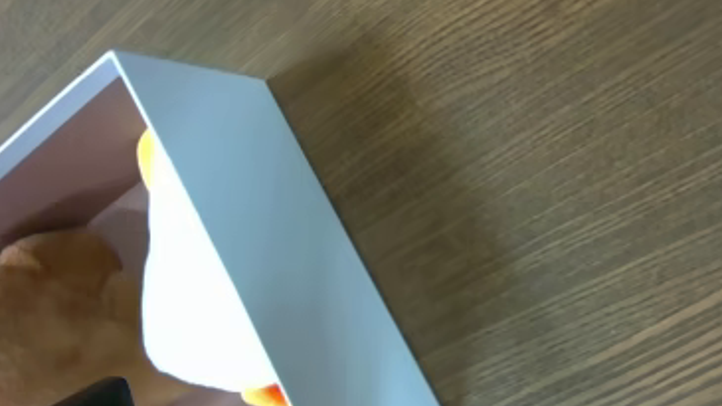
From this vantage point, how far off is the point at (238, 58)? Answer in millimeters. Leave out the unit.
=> 331
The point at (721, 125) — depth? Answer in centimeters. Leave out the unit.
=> 22.9
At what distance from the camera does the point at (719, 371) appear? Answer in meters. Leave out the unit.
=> 0.234
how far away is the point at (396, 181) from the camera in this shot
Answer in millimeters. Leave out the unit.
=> 294
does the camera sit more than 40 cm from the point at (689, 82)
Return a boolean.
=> False
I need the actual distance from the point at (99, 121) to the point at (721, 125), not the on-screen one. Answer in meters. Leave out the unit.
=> 0.250
